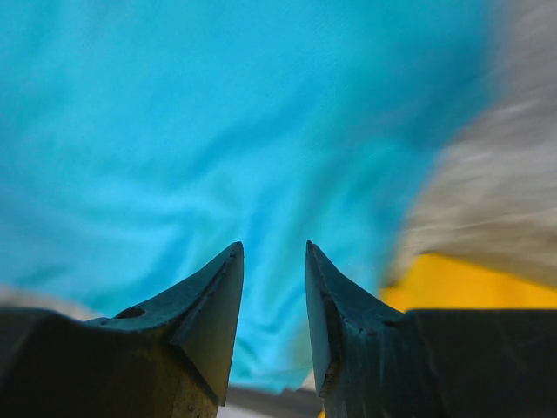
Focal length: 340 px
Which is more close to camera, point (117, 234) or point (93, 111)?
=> That would be point (93, 111).
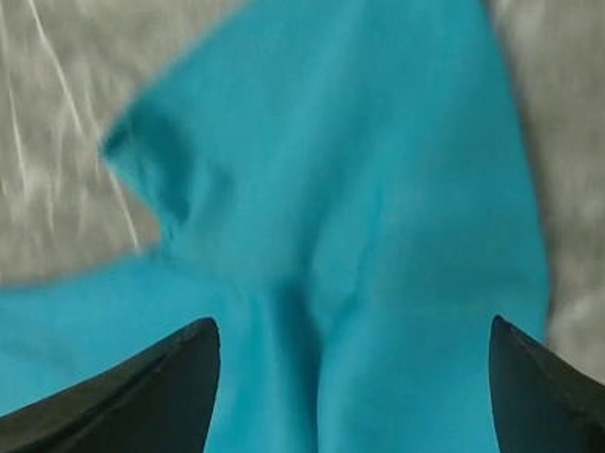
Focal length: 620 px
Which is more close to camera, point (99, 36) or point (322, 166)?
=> That would be point (322, 166).
